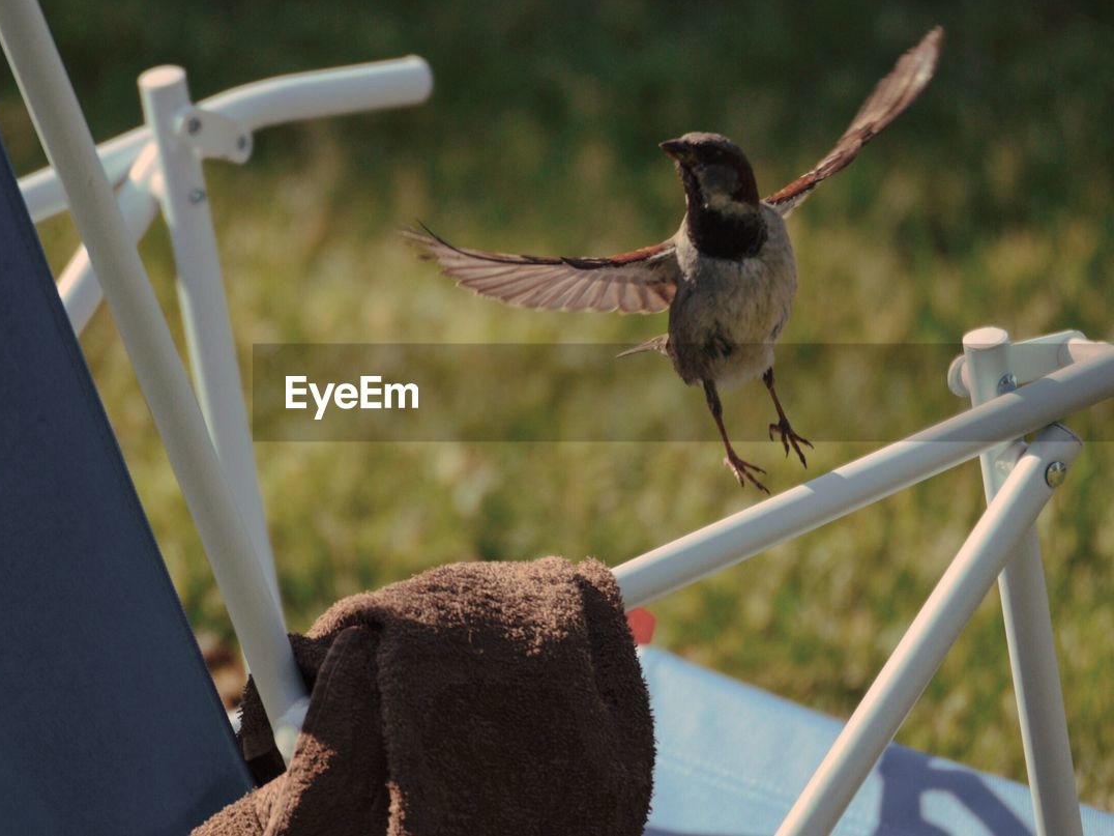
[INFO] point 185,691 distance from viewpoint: 42 in
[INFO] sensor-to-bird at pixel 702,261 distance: 33 in
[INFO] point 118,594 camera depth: 41 in
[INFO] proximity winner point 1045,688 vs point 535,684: point 535,684
